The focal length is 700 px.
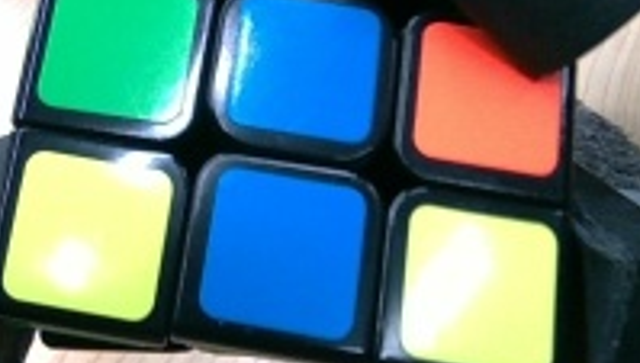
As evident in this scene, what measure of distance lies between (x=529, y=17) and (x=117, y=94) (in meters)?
0.042

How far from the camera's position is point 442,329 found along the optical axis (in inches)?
2.92

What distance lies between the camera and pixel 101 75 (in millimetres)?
74

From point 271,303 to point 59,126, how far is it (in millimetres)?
30

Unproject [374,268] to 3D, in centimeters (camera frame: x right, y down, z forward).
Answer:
(0.5, 0.9, 7.4)

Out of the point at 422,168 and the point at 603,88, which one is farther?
the point at 603,88

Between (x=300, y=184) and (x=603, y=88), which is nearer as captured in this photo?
(x=300, y=184)

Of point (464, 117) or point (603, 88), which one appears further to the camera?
point (603, 88)

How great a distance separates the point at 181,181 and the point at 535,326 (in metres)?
0.039

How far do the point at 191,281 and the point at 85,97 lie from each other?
2.3 centimetres

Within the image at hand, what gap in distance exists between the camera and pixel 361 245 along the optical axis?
0.244ft

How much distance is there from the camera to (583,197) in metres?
0.088

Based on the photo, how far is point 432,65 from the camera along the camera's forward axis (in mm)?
77

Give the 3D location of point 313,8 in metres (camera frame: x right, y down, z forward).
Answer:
(-0.001, -0.019, 0.078)

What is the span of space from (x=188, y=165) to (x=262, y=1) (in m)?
0.020

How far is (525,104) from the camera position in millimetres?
79

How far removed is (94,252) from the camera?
0.231 ft

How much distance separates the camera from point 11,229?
70 millimetres

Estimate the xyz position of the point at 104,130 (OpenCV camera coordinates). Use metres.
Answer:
(-0.023, -0.006, 0.073)

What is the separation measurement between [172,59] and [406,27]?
0.084ft

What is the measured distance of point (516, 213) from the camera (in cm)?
7.8
